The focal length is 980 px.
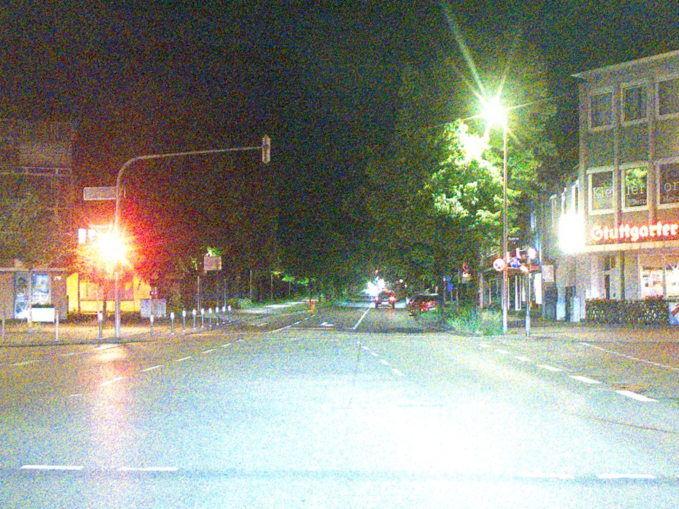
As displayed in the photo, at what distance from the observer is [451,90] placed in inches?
1685

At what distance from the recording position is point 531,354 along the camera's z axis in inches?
990

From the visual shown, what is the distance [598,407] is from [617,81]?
2868 cm

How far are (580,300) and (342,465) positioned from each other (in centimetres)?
4106

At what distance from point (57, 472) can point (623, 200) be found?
3425cm

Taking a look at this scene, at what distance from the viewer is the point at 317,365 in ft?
68.3

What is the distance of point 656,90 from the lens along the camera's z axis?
1506 inches

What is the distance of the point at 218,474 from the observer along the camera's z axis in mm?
8165

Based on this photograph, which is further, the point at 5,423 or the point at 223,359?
the point at 223,359

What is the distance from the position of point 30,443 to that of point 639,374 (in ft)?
41.5

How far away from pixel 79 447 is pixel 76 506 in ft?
9.07

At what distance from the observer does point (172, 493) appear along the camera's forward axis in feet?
24.3

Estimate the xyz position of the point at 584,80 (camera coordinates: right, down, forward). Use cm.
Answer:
(1008, -685, 4017)

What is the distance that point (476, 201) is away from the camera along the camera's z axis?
3972 centimetres

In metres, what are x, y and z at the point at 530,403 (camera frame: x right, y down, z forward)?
(2.70, 2.01, 13.69)

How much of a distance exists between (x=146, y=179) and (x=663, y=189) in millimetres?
33695

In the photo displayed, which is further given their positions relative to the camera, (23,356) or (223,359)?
(23,356)

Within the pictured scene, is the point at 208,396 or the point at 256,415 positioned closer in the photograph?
the point at 256,415

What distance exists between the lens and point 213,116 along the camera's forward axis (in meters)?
62.6

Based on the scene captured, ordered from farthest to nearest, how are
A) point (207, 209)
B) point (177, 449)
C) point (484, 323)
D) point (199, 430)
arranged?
point (207, 209) > point (484, 323) > point (199, 430) > point (177, 449)

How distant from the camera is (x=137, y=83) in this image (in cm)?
6053

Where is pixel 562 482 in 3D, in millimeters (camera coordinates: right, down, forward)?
(1839, 1791, 7948)

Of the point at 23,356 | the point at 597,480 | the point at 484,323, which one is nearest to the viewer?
the point at 597,480
